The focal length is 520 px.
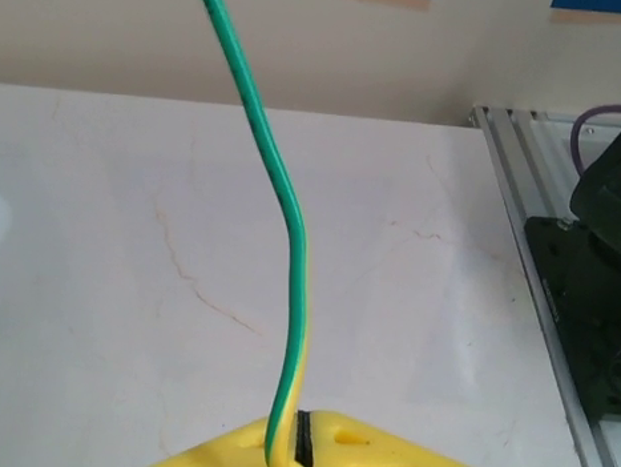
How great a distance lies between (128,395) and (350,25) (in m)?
0.456

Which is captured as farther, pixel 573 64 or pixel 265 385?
pixel 573 64

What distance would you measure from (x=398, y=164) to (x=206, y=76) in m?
0.268

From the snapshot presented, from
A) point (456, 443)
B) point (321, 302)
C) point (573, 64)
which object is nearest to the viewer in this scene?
point (456, 443)

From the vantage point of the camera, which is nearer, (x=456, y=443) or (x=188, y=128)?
(x=456, y=443)

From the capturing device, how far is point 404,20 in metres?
0.587

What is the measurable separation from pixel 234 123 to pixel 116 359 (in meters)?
0.315

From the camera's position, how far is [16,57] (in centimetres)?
64.1

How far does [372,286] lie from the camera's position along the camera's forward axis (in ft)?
1.398

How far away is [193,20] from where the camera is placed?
599mm

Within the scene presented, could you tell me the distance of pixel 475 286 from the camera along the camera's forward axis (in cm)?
43.5

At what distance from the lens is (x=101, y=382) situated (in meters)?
0.345

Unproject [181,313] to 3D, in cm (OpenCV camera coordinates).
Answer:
(-9.8, 6.1, 39.3)

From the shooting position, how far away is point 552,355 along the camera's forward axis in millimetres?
390

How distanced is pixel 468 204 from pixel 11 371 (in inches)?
16.25

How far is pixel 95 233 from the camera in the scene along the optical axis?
447mm

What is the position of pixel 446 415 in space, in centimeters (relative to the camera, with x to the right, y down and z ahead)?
(9.0, 12.2, 34.8)
